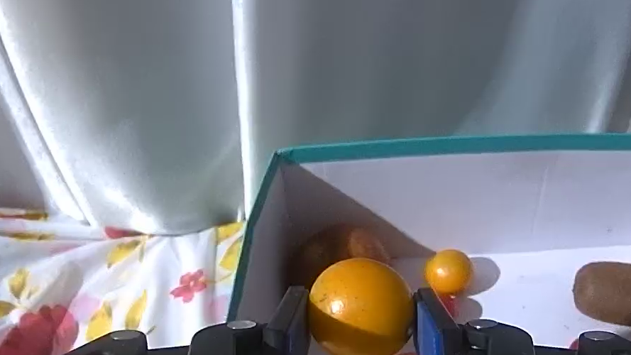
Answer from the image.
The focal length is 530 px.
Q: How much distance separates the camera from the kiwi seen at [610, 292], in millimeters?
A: 320 millimeters
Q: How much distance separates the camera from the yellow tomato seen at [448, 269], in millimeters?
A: 349 millimeters
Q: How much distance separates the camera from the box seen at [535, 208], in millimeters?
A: 358 millimeters
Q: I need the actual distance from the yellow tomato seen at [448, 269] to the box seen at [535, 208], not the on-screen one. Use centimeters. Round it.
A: 8 centimeters
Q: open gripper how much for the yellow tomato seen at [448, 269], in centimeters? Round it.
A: 3 centimeters
